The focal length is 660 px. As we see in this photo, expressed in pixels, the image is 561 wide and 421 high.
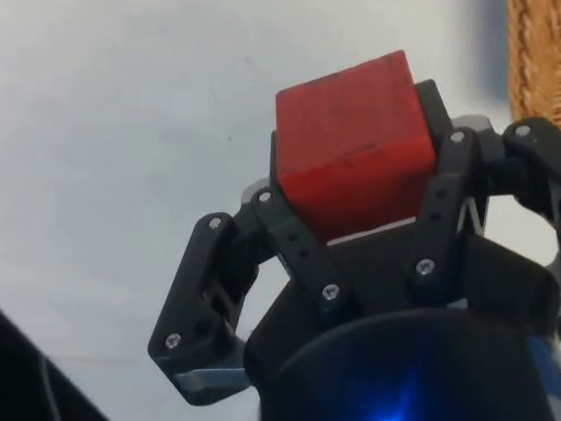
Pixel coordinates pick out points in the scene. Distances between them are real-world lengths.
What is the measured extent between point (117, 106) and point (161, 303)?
235 mm

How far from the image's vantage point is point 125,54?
1.505 feet

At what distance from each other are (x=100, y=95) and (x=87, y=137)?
42mm

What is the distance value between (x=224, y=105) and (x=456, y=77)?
6.56 inches

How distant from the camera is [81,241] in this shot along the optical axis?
591mm

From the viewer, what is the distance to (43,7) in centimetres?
43.6

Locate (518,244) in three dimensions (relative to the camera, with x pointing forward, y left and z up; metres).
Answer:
(0.588, -0.211, -0.030)

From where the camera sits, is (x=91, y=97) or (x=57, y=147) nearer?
(x=91, y=97)

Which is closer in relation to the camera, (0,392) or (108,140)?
(108,140)

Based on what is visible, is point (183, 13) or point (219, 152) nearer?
point (183, 13)

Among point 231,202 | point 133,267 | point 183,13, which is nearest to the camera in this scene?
point 183,13

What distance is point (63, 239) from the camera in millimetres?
589

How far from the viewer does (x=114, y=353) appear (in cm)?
71.3

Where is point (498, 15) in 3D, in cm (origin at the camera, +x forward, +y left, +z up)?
(43.5, -14.2, 12.7)

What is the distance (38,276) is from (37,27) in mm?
266

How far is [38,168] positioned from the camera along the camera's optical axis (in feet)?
1.746

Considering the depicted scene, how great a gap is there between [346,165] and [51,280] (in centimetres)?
52.0

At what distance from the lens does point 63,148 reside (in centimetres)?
51.7

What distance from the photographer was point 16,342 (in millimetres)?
874

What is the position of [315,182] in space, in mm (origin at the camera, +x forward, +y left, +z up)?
(177, -9, 8)

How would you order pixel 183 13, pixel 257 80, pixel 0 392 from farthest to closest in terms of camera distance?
pixel 0 392
pixel 257 80
pixel 183 13

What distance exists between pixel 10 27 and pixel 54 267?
0.810 ft

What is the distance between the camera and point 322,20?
438 mm
